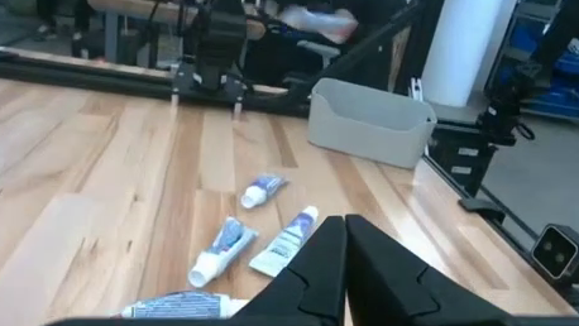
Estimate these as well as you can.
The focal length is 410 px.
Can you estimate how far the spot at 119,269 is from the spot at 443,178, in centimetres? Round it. 49 cm
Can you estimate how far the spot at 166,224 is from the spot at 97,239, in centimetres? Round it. 6 cm
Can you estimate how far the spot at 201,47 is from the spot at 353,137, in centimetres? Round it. 29 cm
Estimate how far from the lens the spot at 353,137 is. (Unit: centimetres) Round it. 64 cm
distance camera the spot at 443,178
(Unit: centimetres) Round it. 63 cm
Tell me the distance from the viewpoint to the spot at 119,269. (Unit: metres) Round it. 0.33 m
